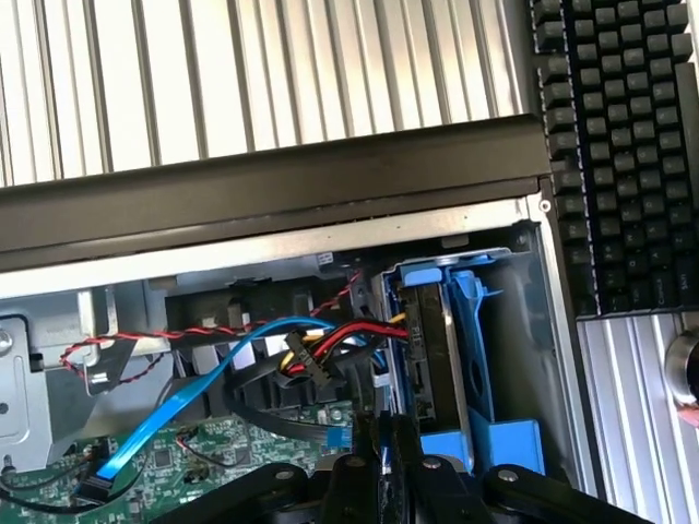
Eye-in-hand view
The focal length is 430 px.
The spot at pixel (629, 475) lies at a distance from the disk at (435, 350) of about 27.3 cm.
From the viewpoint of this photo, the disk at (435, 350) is 19.1 cm away.
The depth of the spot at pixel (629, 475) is 34.1 cm.
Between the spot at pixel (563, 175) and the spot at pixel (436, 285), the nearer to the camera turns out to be the spot at pixel (436, 285).
